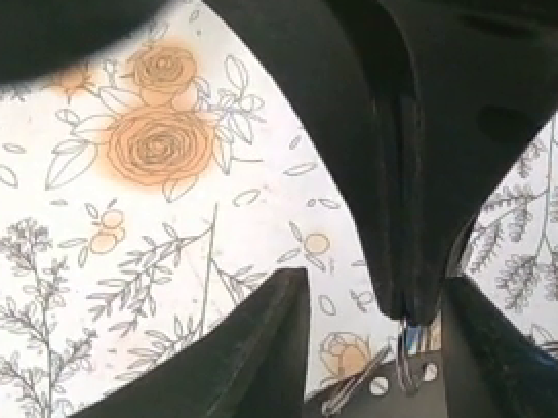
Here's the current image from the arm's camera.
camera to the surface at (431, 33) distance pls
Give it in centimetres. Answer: about 8.2 cm
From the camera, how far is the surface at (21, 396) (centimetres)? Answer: about 26.9 cm
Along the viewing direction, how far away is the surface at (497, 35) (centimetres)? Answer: about 7.9 cm
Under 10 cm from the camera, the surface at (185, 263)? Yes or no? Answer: no
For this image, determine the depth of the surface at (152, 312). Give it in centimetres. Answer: about 28.5 cm
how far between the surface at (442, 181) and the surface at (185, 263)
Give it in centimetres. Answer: about 19.0 cm
